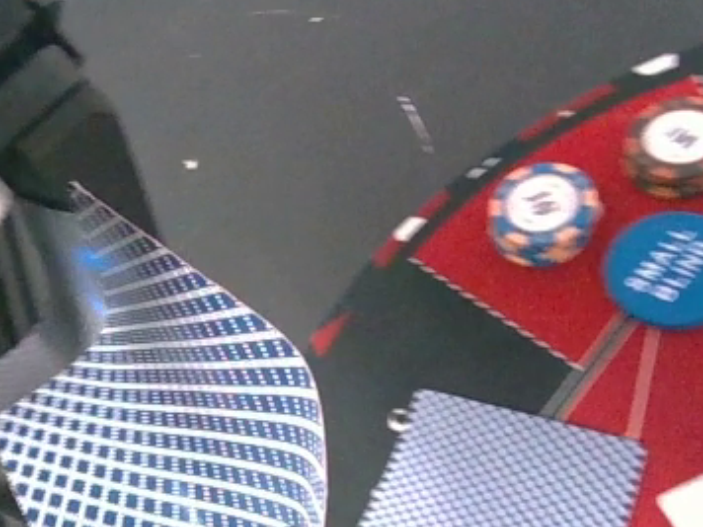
**Question:** i need the depth for point x=666, y=318
Give it in m.
**Answer:** 0.288

**Question:** I'm wondering how far point x=214, y=231 is from point x=583, y=107. Give it in m.
**Answer:** 0.187

**Question:** Say whether point x=571, y=411 is located less than 0.13 metres from the camera that shot this. Yes or no?
**Answer:** no

**Question:** Tell me how far it is between point x=405, y=225 and point x=243, y=275. Give it in m.
**Answer:** 0.083

**Question:** Which one is closer up, point x=405, y=225 or point x=690, y=358?
**Answer:** point x=690, y=358

**Question:** Please tell me the depth of point x=214, y=231 as seen from the camera. Give it in m.
**Answer:** 0.401

**Question:** At what distance from the camera does point x=583, y=107 appear (m)?
**Answer:** 0.356

**Question:** Range to point x=243, y=275 (m)?
**Answer:** 0.378

